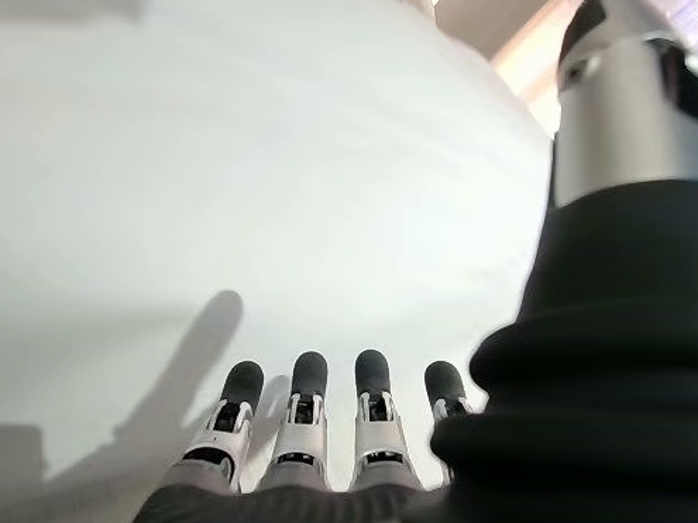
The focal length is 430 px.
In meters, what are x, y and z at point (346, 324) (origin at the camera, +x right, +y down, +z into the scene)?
(-0.001, 0.037, 0.252)

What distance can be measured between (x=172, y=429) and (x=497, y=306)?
10.03 inches

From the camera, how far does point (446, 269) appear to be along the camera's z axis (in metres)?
0.33

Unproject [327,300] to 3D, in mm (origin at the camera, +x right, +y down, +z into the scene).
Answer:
(-11, 23, 252)

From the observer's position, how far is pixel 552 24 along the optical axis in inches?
86.48

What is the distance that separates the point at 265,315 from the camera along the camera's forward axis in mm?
227

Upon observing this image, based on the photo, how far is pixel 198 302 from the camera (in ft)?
0.69

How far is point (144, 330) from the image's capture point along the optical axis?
0.19 meters

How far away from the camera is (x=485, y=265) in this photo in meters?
0.37

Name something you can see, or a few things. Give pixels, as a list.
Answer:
- white cloth [176, 155]

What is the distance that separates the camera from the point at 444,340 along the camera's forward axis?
290mm

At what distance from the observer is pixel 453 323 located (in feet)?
1.00
